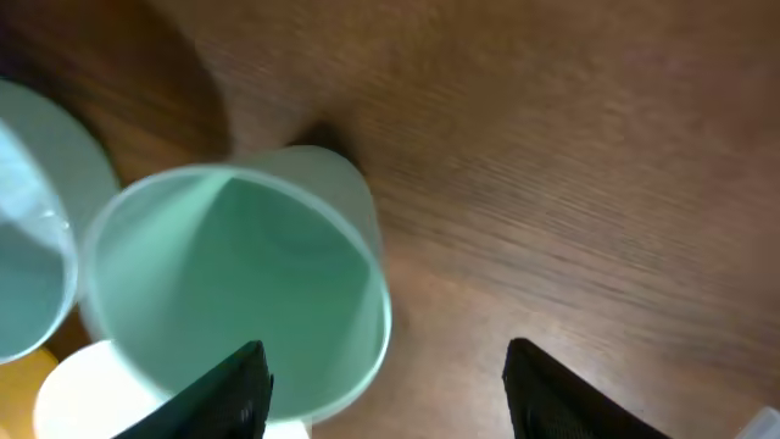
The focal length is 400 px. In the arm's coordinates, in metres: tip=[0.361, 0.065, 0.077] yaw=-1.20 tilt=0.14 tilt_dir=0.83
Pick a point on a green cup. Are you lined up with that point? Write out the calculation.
Green cup: at (232, 261)
Spot straight below the gripper: (388, 348)
Offset right in the image ≈ -0.067 m
Offset up in the image ≈ -0.005 m, after correcting for the viewing angle (in raw pixels, the point is above the landing spot)
Image right, in the arm's axes = (cos(yaw), sin(yaw)) = (cos(-1.20), sin(-1.20)) = (0.362, -0.932)
Image up, in the arm's axes = (-sin(yaw), cos(yaw)) = (0.932, 0.362)
Move = offset right * image right + offset up * image up = -0.067 * (0.362, -0.932) + (-0.005) * (0.932, 0.362) = (-0.029, 0.061) m
Goal = tip + move = (0.361, 0.065) + (-0.029, 0.061) = (0.332, 0.126) m
Length of the move = sqrt((-0.029)^2 + 0.061^2) = 0.068 m
Lined up (within 0.02 m)? 0.068 >= 0.02, so no
